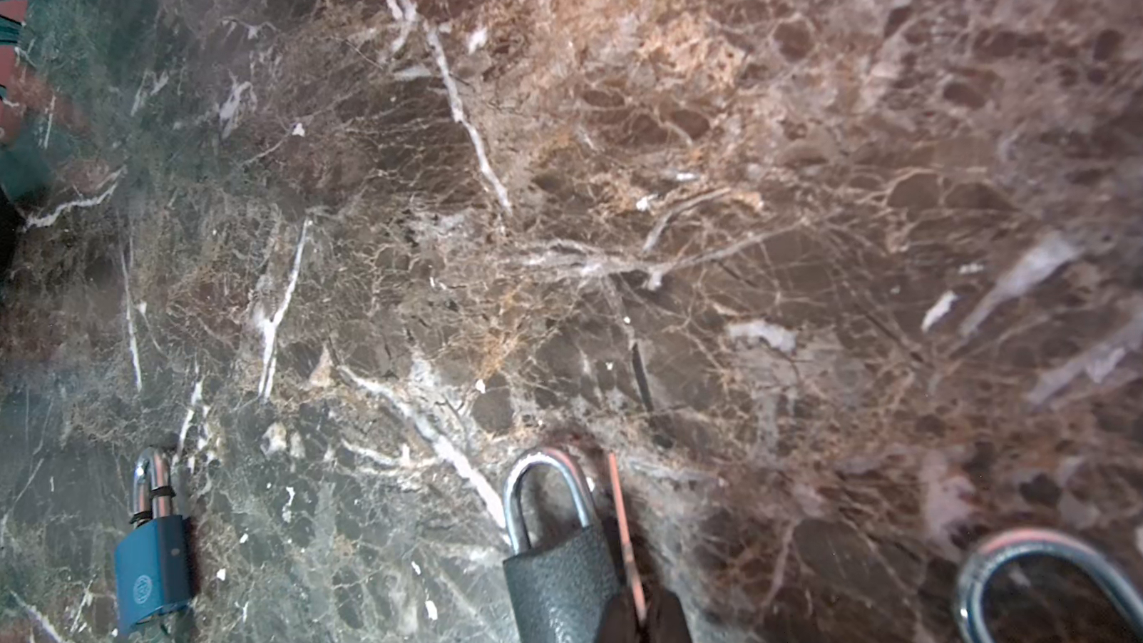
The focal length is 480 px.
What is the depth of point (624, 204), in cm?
13.2
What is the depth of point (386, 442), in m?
0.16
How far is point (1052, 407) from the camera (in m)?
0.09
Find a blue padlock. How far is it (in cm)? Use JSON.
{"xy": [150, 556], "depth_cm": 19.7}
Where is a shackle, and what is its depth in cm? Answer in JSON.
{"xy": [1010, 544], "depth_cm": 8.6}
